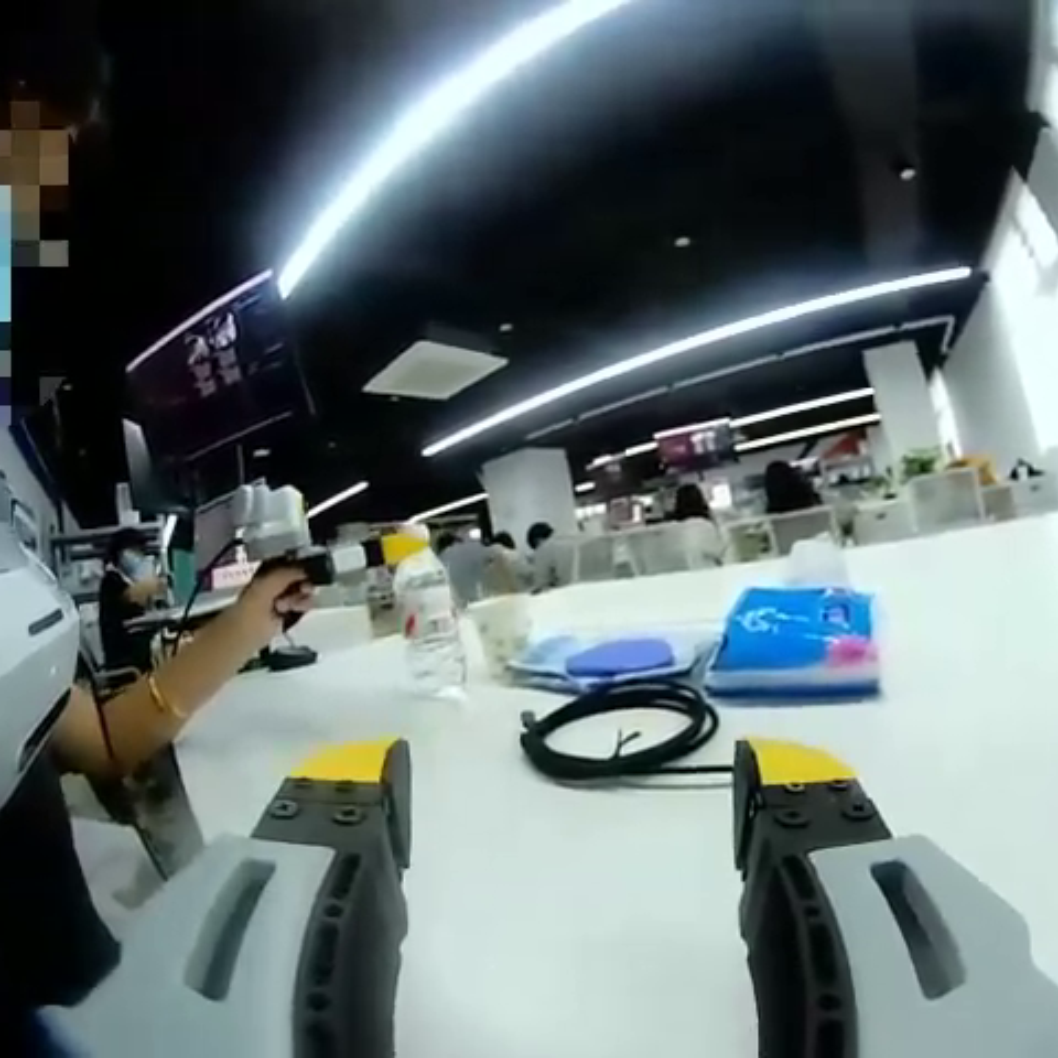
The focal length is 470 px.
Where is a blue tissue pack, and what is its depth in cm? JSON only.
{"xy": [792, 640], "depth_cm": 29.5}
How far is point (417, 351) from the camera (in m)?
3.357
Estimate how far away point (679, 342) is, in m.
4.004
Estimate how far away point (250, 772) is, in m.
0.280
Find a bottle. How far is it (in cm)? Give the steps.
Location: (435, 649)
Edge pixels: (402, 629), (457, 618)
Span in the image = sqrt((457 - 402)^2 + (629 - 618)^2) = 56 px
Real span ≈ 5.6 cm
Depth = focal length * real span / span in the image = 470 * 5.6 / 56 = 47.0 cm
